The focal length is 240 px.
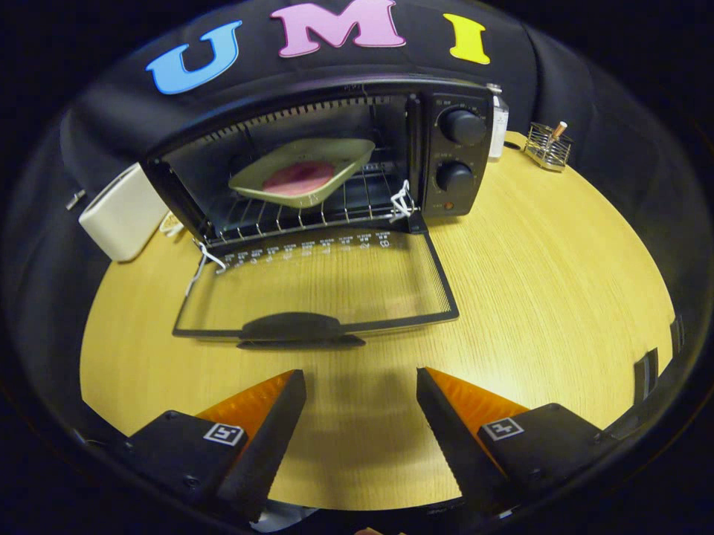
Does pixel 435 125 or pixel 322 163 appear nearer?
pixel 435 125

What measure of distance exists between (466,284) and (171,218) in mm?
504

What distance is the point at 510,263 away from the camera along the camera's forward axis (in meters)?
0.230

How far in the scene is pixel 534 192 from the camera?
1.055 feet

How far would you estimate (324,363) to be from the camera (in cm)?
18.5

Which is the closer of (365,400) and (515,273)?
(365,400)

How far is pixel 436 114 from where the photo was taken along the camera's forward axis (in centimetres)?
15.5

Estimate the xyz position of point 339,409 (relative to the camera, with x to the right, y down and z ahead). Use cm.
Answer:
(-1.3, 12.5, 15.7)

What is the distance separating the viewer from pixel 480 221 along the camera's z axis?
0.282 m

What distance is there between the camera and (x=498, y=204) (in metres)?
0.301

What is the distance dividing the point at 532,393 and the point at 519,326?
73mm

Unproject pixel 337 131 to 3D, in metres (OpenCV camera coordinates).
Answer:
(-0.028, -0.227, 0.301)

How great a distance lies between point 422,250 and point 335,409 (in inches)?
7.67

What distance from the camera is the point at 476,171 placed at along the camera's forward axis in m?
0.211

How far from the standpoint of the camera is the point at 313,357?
0.190m

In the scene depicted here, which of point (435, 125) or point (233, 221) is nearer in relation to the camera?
point (435, 125)

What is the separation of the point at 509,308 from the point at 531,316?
0.026 meters
